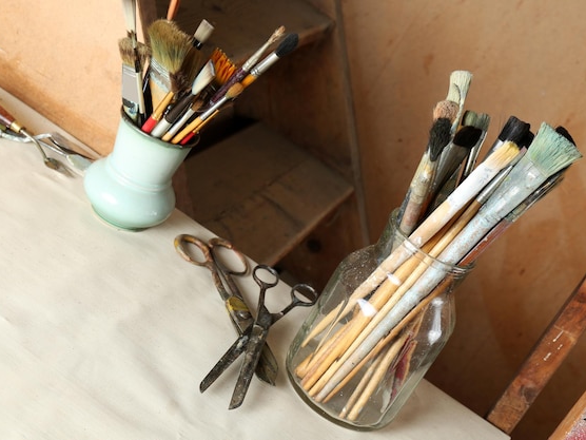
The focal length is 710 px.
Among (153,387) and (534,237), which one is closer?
(153,387)

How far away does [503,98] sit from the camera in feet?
4.69

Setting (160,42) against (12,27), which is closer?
(160,42)

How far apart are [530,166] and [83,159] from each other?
638 millimetres

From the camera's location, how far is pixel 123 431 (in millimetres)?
722

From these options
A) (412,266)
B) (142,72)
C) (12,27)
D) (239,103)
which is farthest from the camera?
(239,103)

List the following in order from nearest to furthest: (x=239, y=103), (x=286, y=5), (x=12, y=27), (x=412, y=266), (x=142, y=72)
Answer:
(x=412, y=266) → (x=142, y=72) → (x=12, y=27) → (x=286, y=5) → (x=239, y=103)

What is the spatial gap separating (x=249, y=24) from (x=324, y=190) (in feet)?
1.45

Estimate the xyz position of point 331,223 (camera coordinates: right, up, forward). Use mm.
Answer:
(91, -7, 1670)

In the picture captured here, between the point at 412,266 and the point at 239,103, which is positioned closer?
the point at 412,266

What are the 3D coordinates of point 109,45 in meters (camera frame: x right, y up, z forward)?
(-0.26, 0.24, 1.00)

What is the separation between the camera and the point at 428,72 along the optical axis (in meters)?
1.49

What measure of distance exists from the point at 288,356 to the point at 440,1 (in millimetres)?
879

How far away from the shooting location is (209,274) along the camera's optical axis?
3.15 feet

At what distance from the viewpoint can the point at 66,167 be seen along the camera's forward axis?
3.34 feet

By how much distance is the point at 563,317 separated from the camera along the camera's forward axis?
0.90 meters

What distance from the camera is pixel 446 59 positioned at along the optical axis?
1.46 m

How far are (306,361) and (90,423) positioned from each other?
251 millimetres

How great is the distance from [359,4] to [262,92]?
30cm

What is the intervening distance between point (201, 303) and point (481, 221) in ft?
1.28

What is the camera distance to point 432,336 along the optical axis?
0.78 metres

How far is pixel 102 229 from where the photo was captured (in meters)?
0.94

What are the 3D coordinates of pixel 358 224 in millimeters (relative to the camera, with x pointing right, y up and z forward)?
(152, -10, 1632)
